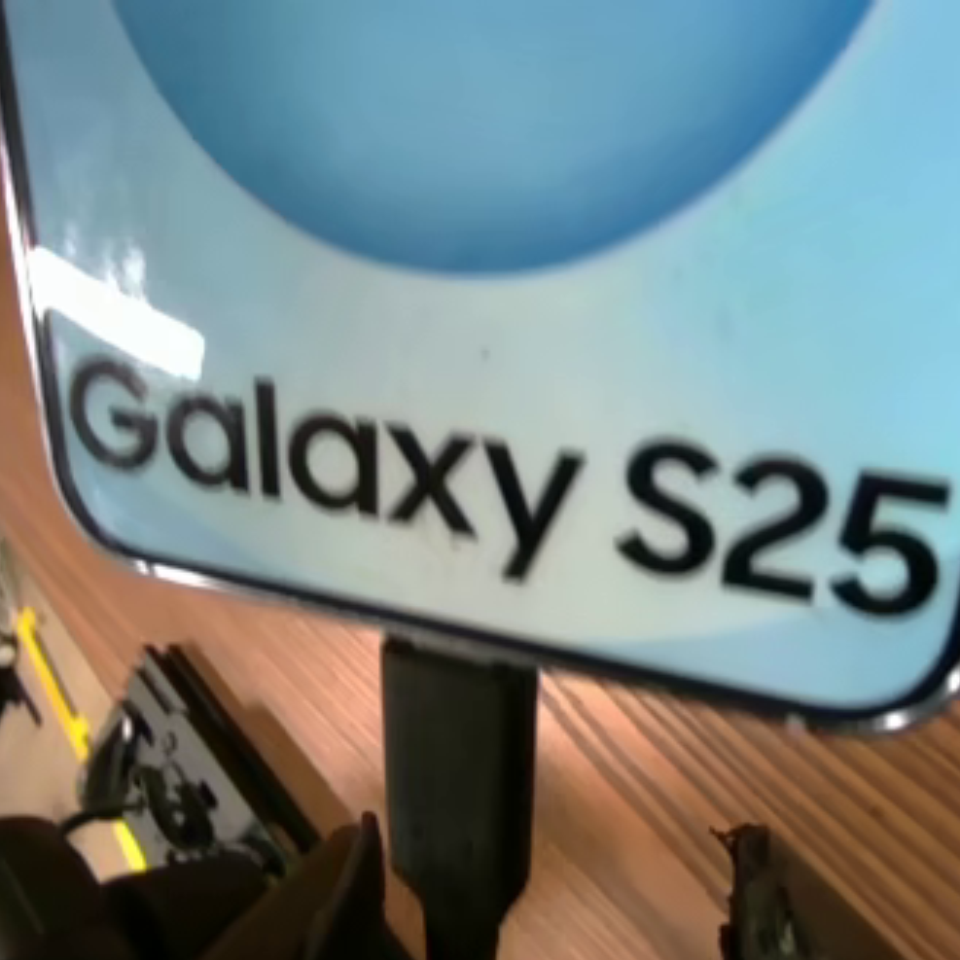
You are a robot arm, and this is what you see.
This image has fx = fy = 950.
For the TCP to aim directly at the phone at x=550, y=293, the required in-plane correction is 0.0 cm left and 6.0 cm up.
